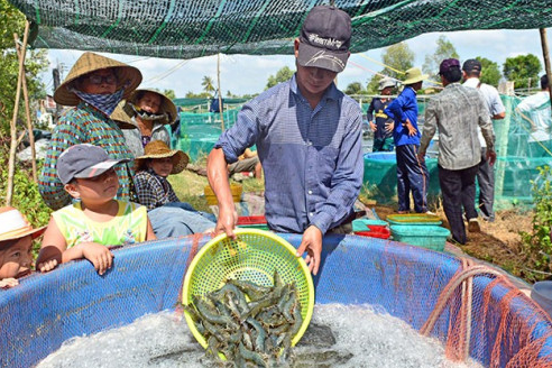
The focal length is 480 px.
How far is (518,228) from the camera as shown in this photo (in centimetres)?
710

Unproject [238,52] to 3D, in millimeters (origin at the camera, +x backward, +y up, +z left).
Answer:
(-6855, 1851, 526)

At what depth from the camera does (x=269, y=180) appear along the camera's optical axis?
3.07 m

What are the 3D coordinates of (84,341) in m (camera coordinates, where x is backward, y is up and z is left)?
(-2.89, -0.94, 1.14)

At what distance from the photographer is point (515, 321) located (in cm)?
213

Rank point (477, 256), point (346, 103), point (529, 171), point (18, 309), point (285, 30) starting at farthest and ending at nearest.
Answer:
point (529, 171), point (477, 256), point (285, 30), point (346, 103), point (18, 309)

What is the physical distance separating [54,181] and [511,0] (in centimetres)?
365

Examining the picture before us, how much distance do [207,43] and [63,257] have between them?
3581 millimetres

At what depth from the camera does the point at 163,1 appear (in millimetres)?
4029

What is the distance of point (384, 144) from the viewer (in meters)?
11.4

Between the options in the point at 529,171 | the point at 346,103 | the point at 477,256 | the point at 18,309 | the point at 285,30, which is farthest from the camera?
the point at 529,171

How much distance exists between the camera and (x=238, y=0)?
4.11 m

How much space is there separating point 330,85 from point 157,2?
1.94 meters

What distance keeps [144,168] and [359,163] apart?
92.2 inches

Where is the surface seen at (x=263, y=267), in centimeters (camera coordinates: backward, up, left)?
(-297, -52, 8)

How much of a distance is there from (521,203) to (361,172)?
20.4ft

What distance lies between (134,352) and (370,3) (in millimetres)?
3310

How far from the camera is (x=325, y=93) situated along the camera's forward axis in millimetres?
2939

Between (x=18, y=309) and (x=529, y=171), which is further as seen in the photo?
(x=529, y=171)

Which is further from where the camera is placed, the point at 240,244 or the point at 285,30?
the point at 285,30

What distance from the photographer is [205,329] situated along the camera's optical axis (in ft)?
8.77

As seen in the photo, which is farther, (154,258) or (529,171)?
(529,171)

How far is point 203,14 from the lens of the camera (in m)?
4.42
